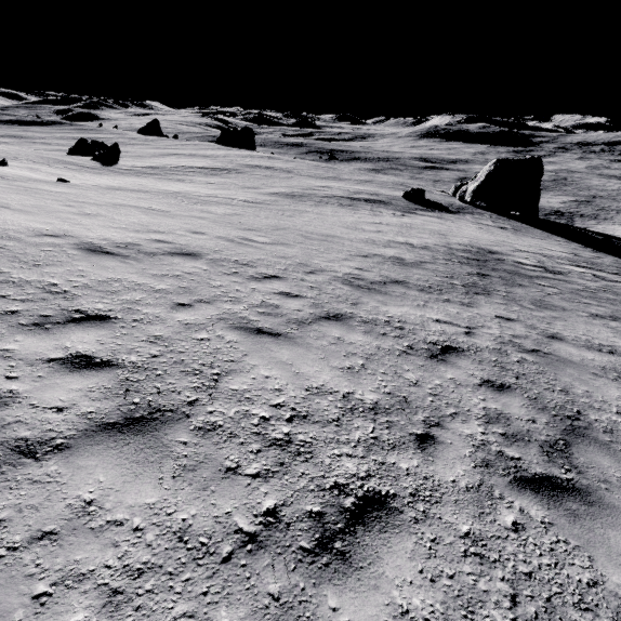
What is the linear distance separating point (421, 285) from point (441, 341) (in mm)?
4092

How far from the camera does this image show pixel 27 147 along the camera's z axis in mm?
61436

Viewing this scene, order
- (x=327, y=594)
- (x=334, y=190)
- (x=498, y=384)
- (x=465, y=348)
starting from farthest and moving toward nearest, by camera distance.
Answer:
(x=334, y=190) > (x=465, y=348) > (x=498, y=384) > (x=327, y=594)

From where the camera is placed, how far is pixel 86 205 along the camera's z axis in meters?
11.3

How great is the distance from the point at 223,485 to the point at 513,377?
544 cm

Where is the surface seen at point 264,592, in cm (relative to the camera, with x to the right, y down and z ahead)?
(-30, 186, 235)

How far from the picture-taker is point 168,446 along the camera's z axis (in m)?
3.14

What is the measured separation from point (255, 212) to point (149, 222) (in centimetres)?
802

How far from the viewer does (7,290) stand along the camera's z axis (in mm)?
4820

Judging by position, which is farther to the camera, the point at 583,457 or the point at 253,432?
the point at 583,457

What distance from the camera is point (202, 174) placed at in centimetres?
3504

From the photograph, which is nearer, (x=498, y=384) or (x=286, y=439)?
(x=286, y=439)

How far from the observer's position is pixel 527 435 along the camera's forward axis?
4850mm

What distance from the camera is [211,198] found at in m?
21.0

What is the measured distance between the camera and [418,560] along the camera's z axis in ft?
9.26

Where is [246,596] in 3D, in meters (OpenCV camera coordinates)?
(-0.42, 1.85, 2.30)

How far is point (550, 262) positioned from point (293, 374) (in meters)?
19.7

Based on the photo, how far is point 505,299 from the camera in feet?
36.1

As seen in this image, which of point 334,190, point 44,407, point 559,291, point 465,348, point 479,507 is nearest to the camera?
point 44,407

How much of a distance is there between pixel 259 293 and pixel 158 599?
5.33 meters

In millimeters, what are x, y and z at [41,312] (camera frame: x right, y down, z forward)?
(-3543, 12, 4532)

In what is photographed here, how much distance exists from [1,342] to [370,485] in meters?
4.23

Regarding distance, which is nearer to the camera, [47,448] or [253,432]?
[47,448]
